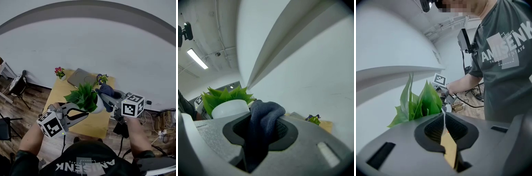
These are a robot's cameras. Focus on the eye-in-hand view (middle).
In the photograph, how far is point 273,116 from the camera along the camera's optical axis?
8.3 cm

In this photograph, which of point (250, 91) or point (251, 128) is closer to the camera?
point (251, 128)

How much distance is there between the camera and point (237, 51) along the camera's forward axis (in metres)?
1.481

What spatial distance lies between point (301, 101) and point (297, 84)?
171 mm

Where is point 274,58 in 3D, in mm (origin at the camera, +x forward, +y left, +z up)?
(534, -98, 332)

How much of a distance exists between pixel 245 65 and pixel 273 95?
2.977 feet

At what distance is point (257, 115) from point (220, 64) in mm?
3536

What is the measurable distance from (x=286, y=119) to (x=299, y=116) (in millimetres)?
523

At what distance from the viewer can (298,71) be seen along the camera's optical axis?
37.5 centimetres

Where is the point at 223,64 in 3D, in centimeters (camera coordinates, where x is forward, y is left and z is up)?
(231.5, 245.7, 138.6)

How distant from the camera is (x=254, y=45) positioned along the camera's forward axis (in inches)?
17.76

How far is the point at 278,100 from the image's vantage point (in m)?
0.774

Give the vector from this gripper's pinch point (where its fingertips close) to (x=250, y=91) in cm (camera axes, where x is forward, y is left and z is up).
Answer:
(271.7, 85.9, -17.3)

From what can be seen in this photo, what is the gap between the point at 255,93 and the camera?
1.956 m

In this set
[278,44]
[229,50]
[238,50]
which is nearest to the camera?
[278,44]

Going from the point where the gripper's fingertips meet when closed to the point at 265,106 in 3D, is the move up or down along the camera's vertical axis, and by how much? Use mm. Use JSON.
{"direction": "up", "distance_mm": 19}

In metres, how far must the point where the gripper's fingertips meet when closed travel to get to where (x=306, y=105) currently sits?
0.487

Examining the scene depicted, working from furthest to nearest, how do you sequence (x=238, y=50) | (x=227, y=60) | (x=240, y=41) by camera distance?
1. (x=227, y=60)
2. (x=238, y=50)
3. (x=240, y=41)

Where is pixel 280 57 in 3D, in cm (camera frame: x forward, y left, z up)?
(46.9, -14.3, 30.5)

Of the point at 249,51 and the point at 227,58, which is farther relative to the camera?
the point at 227,58

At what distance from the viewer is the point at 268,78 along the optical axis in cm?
79.7

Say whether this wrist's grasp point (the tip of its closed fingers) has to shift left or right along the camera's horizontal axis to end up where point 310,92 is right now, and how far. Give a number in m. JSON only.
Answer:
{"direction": "right", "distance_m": 0.358}

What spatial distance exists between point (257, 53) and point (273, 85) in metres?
0.458

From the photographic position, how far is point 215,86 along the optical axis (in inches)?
92.78

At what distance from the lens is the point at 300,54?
0.995 feet

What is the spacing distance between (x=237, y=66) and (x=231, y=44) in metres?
1.700

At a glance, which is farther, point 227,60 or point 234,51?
point 227,60
